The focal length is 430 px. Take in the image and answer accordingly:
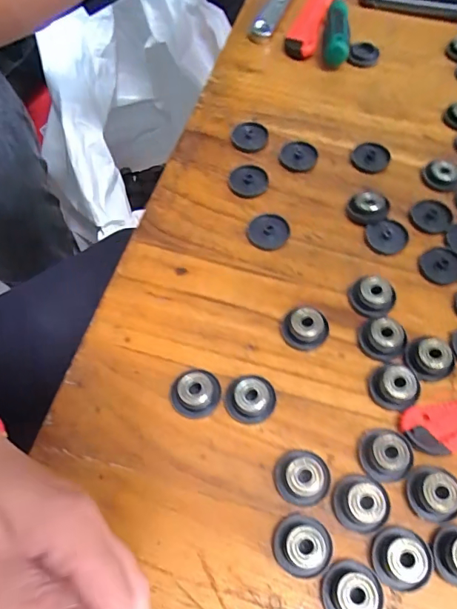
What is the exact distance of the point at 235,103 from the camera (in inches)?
16.45

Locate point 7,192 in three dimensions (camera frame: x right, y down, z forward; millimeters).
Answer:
(-222, -110, 454)

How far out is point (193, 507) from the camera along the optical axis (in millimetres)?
246

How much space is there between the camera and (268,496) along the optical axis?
9.77 inches

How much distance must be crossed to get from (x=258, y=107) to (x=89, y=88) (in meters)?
0.328

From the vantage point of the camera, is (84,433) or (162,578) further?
(84,433)

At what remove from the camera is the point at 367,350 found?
0.293m

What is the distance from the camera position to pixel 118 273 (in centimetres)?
32.8

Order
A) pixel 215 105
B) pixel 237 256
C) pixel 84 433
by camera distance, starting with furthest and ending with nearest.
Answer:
1. pixel 215 105
2. pixel 237 256
3. pixel 84 433

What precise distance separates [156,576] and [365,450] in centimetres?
14.3

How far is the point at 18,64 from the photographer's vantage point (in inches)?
27.10

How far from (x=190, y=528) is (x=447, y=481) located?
0.504 ft

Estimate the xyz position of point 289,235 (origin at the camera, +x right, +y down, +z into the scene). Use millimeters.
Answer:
(48, -52, 342)

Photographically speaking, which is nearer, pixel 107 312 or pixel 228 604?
pixel 228 604

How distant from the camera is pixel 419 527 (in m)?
0.237

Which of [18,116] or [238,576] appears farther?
[18,116]

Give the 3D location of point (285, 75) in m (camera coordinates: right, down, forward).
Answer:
(0.055, -0.217, 0.439)

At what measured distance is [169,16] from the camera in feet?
1.920

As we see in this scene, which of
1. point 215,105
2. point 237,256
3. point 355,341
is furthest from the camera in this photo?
point 215,105

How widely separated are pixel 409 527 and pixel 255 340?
150 millimetres

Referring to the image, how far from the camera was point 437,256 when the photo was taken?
33.0cm

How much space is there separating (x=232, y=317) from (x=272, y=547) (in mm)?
153

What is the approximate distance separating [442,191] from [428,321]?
0.124 m
